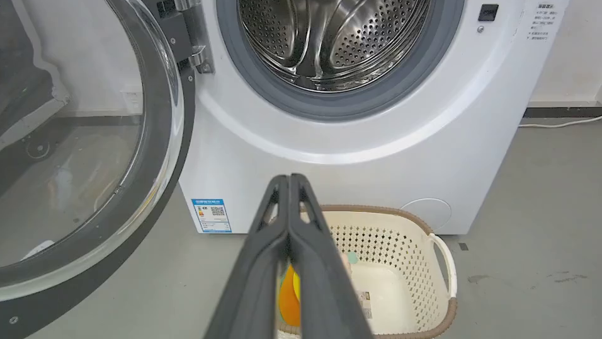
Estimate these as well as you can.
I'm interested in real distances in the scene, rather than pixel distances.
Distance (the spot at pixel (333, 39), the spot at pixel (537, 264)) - 27.6in
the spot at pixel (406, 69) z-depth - 18.6in
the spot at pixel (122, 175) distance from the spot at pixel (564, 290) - 32.0in
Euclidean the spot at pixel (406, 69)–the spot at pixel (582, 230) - 24.6in
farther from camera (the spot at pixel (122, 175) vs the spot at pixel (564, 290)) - The spot at pixel (564, 290)
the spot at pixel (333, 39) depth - 31.3in
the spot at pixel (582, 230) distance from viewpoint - 27.7in
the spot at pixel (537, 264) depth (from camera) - 25.4in
